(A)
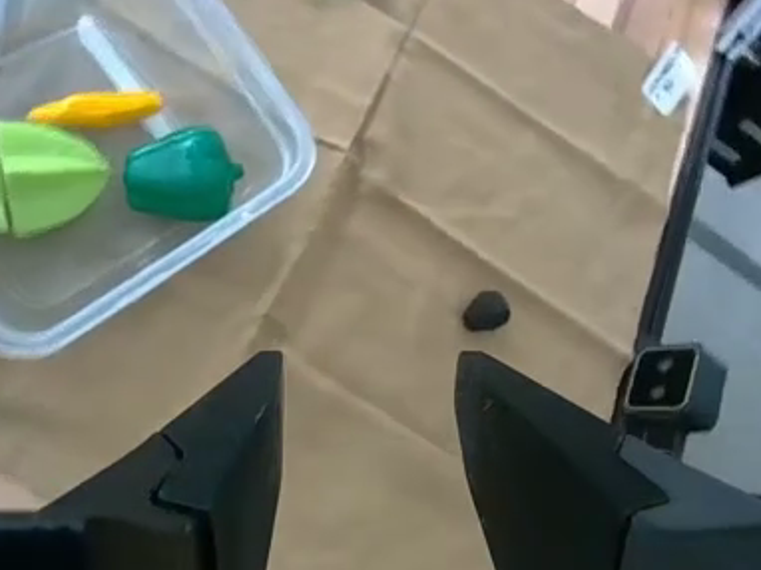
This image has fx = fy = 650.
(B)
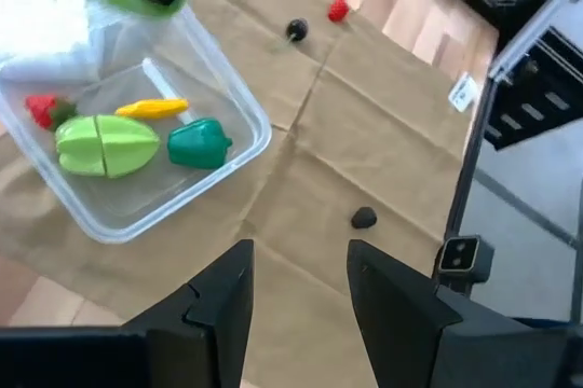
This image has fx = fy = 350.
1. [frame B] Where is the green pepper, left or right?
Left.
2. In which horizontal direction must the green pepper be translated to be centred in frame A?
Right.
